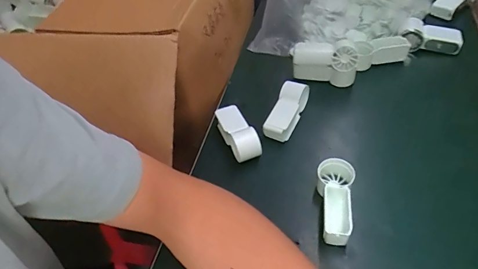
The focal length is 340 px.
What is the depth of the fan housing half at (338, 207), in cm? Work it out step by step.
Endpoints: (337, 157), (332, 245)
True span ≈ 9.9 cm
Apparent span = √((337 − 332)² + (245 − 157)²) = 88 px
Depth = focal length × true span / apparent span = 340 × 9.9 / 88 = 38.2 cm
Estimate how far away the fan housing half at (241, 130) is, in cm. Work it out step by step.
Endpoints: (224, 106), (252, 158)
True span ≈ 7.9 cm
Apparent span = √((252 − 224)² + (158 − 106)²) = 59 px
Depth = focal length × true span / apparent span = 340 × 7.9 / 59 = 45.5 cm
